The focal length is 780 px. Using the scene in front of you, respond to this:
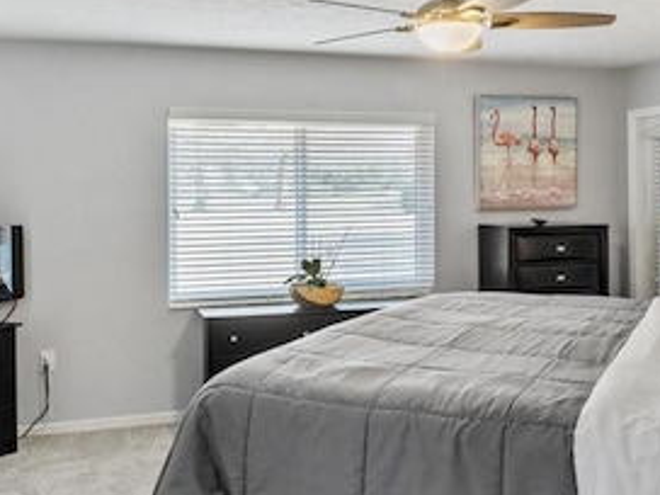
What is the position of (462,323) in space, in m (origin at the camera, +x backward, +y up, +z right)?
(-3.11, -0.30, 0.52)

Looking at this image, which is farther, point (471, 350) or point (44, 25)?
point (44, 25)

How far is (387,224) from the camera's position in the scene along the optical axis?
574 centimetres

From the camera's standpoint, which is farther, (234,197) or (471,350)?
(234,197)

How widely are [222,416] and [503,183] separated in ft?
13.6

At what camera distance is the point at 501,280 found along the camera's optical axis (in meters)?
5.59

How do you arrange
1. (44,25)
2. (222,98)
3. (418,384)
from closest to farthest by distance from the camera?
(418,384) < (44,25) < (222,98)

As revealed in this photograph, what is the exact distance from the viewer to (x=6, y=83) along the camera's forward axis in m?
4.86

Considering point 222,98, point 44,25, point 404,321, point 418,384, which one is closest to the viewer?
point 418,384

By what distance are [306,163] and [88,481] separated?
2.48 m

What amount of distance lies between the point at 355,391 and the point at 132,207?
3.32 metres

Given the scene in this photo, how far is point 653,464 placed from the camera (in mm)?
1705

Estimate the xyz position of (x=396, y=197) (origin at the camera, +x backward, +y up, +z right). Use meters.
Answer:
(-5.75, 0.37, 0.50)

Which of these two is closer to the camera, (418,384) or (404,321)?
(418,384)

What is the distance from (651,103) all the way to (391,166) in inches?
80.6

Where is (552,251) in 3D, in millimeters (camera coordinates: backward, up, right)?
(-5561, -20, 1583)

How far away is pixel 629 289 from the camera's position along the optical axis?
6154 millimetres

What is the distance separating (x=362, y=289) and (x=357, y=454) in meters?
3.61

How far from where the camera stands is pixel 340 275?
5.67 meters

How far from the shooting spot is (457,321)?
10.4 ft

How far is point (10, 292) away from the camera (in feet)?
15.7

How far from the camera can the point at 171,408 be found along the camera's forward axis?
530 centimetres

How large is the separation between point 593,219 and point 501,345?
3822mm
